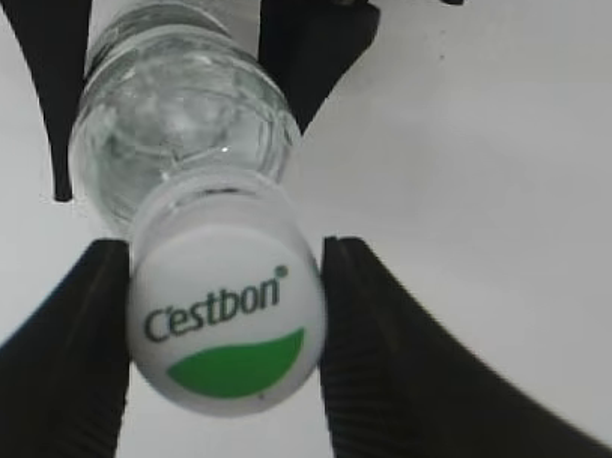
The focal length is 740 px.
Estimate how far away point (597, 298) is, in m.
0.379
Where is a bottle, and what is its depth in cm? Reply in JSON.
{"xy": [187, 132], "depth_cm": 18.2}
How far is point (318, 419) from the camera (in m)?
0.371
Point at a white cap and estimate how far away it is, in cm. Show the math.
Location: (226, 298)
Endpoints: (130, 292), (322, 292)
Size in pixels = 322 − 130 = 192 px
True size ≈ 3.0 cm
Distance = focal length × true size / size in pixels = 740 × 3.0 / 192 = 11.6 cm
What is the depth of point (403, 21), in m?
0.320
